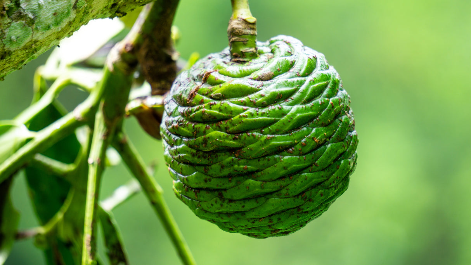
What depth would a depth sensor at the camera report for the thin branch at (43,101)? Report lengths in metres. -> 0.306
